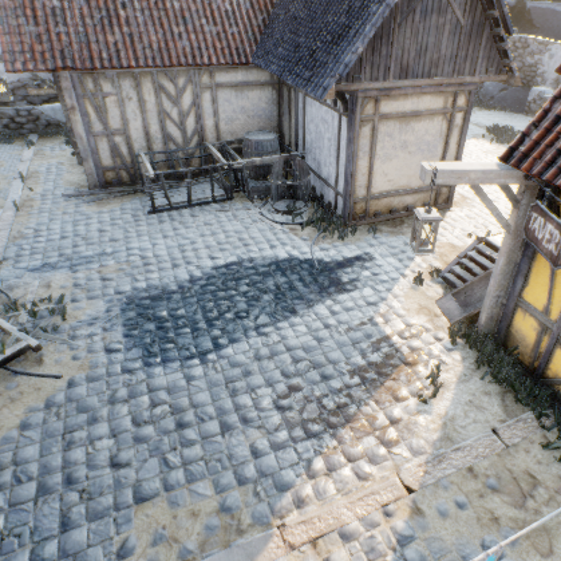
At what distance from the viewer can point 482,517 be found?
4.45 meters

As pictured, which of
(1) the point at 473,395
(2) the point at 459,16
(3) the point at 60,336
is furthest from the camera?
(2) the point at 459,16

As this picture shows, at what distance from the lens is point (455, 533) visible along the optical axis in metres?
4.35

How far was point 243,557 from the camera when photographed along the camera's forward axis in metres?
4.33

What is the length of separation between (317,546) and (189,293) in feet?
15.5

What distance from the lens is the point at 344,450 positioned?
5.20 meters

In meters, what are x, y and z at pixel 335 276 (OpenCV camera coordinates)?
(1.09, -0.08, 8.19)

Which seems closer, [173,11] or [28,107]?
[173,11]

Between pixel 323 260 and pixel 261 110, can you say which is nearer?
pixel 323 260

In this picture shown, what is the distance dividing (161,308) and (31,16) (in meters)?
7.54

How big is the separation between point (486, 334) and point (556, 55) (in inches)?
681

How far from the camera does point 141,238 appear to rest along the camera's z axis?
31.3 feet

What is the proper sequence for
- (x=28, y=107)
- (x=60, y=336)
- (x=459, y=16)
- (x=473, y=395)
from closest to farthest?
(x=473, y=395)
(x=60, y=336)
(x=459, y=16)
(x=28, y=107)

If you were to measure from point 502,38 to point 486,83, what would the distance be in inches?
517

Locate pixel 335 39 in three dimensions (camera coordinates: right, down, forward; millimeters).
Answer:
(1069, -4600, 7940)

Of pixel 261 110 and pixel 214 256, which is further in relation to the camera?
pixel 261 110

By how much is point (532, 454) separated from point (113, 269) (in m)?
7.56

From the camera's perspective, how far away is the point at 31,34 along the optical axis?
32.0ft

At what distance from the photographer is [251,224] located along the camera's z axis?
9988 millimetres

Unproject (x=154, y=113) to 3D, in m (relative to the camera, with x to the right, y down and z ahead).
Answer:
(-3.11, -4.22, 11.01)

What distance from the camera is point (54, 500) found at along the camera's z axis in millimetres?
4941

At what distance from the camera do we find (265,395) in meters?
5.93

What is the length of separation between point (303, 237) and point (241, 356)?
147 inches
